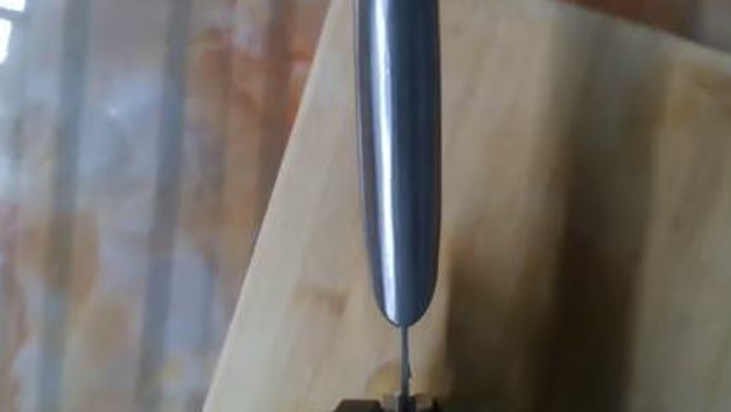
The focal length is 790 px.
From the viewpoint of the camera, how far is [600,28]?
289mm

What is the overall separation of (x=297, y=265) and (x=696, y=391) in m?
0.158

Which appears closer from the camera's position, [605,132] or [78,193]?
[605,132]

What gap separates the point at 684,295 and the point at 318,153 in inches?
5.80

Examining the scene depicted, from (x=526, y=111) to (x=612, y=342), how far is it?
3.66 inches

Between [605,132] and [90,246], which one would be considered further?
[90,246]

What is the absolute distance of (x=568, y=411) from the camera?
29.7 cm

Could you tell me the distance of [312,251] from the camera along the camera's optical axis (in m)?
0.299

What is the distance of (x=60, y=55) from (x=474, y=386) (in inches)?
8.12

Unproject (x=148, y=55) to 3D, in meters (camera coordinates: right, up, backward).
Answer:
(-0.085, 0.059, -0.319)

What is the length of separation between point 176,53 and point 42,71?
0.172 feet

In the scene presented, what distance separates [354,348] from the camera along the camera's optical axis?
0.300 m

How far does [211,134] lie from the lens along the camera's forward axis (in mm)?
318

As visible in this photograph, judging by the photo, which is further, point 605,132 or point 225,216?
point 225,216

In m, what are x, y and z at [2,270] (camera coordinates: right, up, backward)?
(-0.143, -0.025, -0.326)

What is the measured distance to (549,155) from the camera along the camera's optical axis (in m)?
0.292

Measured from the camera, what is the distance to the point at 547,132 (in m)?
0.292

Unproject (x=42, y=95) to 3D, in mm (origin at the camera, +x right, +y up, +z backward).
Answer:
(-126, 44, -322)

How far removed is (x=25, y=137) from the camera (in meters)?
0.323

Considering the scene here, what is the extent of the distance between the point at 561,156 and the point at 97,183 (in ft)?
0.596

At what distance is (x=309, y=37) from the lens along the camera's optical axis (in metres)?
0.314
